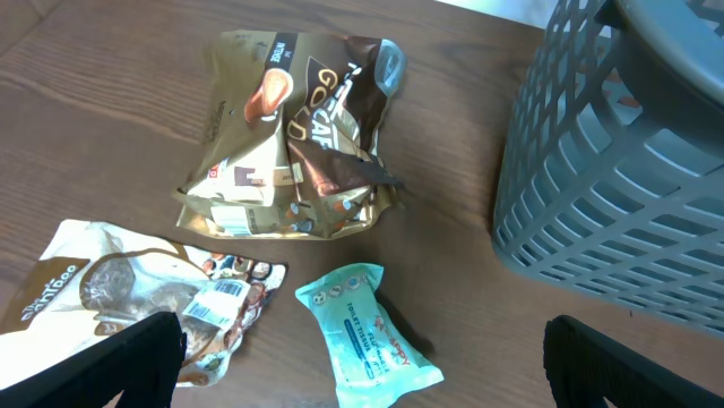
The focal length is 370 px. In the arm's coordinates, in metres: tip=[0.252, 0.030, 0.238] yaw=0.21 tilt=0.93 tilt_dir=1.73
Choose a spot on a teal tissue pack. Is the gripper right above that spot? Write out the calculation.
Teal tissue pack: pixel (368, 333)
Spot straight below the gripper: (341, 373)
Gap right in the picture: about 0.020 m
Gap up in the picture: about 0.027 m
Picture right, in the arm's axes = (cos(yaw), sin(yaw)) = (cos(0.21), sin(0.21)) = (0.978, 0.208)
Picture up, in the arm's axes = (-sin(yaw), cos(yaw)) = (-0.208, 0.978)
Move = gap right * picture right + gap up * picture up = 0.020 * (0.978, 0.208) + 0.027 * (-0.208, 0.978) = (0.014, 0.031) m
New position = tip + move = (0.252, 0.030) + (0.014, 0.031) = (0.266, 0.061) m
Distance to move = sqrt(0.014^2 + 0.031^2) = 0.034 m
Lined up (within 0.02 m)? 0.034 >= 0.02, so no
